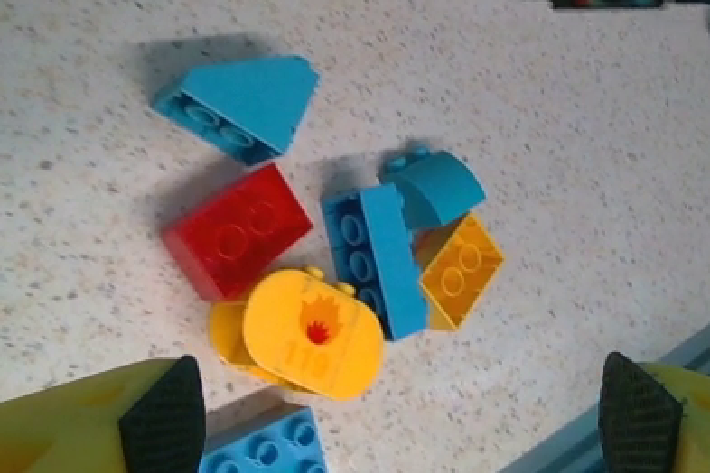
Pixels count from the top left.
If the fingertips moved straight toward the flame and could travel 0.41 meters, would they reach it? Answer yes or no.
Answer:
Yes.
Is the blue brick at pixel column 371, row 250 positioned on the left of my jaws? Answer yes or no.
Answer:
Yes.
